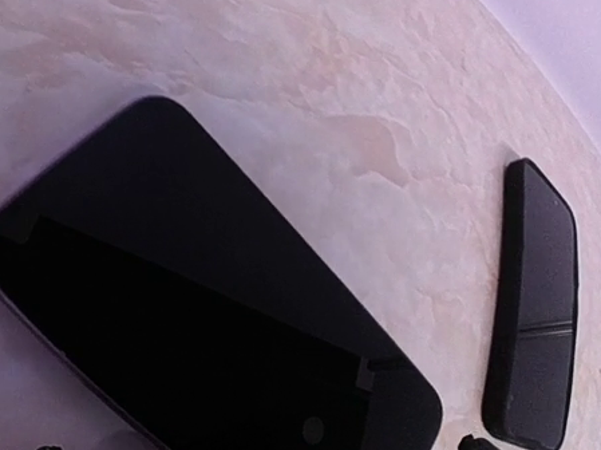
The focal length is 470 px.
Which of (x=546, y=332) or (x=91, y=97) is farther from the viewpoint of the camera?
(x=546, y=332)

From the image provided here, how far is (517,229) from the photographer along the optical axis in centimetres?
22.3

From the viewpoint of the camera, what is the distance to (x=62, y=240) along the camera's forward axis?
0.098m

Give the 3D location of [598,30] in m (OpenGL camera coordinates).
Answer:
(0.251, 0.161, -0.317)

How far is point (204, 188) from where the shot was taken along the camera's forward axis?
0.124 meters

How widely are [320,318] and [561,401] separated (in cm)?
16.8

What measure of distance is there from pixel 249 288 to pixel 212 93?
0.206ft

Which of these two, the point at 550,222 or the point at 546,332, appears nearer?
the point at 546,332

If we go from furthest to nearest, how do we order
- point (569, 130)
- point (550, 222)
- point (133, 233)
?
point (569, 130) → point (550, 222) → point (133, 233)

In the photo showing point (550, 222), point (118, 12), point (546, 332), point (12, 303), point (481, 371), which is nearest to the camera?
point (12, 303)

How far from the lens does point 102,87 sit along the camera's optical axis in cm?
12.1

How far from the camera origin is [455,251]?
0.199 m

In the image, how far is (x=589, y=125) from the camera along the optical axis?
409mm

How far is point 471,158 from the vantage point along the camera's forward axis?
22.7 centimetres

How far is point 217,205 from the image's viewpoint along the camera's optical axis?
125 mm

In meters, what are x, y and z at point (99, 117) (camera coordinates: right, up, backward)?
(-0.054, 0.030, -0.119)

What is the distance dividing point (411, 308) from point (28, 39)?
0.157 meters

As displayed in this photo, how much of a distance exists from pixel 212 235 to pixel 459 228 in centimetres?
12.6

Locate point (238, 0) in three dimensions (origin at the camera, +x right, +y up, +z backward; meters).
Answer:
(-0.021, 0.083, -0.160)

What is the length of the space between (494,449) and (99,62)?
140mm

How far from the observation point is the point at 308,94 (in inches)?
6.63

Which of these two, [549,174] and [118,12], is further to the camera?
[549,174]
